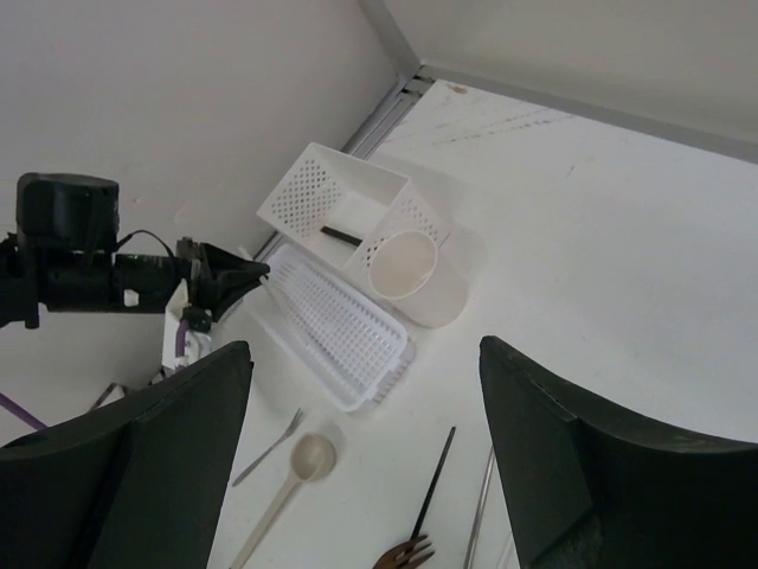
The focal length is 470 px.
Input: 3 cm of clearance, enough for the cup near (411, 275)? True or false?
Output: False.
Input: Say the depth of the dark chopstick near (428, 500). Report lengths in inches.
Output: The dark chopstick near (428, 500) has a depth from the camera of 16.3 in.
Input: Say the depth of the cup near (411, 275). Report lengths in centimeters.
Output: The estimated depth of the cup near (411, 275) from the camera is 49.8 cm.
